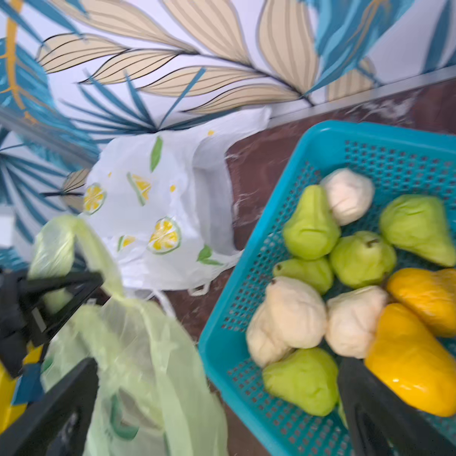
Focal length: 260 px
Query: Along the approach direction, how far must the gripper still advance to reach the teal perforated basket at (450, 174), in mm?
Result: 213 mm
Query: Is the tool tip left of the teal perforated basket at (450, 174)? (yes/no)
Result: yes
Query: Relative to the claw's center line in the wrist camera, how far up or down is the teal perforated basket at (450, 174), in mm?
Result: up: 9 mm
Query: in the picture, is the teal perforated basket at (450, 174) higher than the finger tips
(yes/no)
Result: yes
